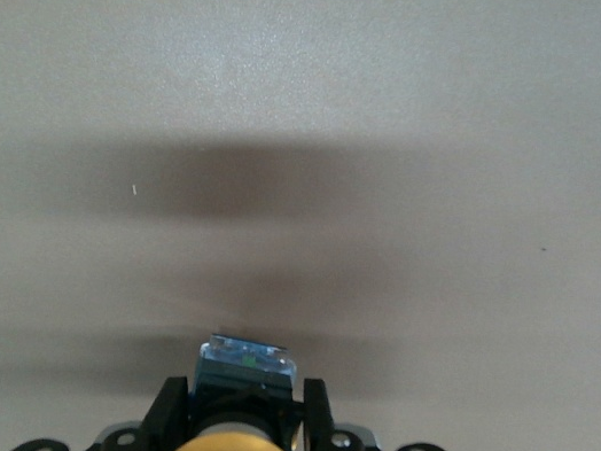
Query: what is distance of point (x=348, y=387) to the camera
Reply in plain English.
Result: Point (x=348, y=387) appears at a camera distance of 19.6 cm.
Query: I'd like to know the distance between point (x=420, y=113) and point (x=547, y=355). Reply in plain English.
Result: Point (x=420, y=113) and point (x=547, y=355) are 12.3 cm apart.
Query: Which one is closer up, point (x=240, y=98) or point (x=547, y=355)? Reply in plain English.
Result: The nearer to the camera, of point (x=240, y=98) and point (x=547, y=355), is point (x=240, y=98).
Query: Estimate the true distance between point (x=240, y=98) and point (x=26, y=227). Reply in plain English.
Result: Point (x=240, y=98) and point (x=26, y=227) sit about 9.9 cm from each other.
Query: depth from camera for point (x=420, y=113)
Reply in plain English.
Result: Seen from the camera, point (x=420, y=113) lies at a depth of 17.4 cm.
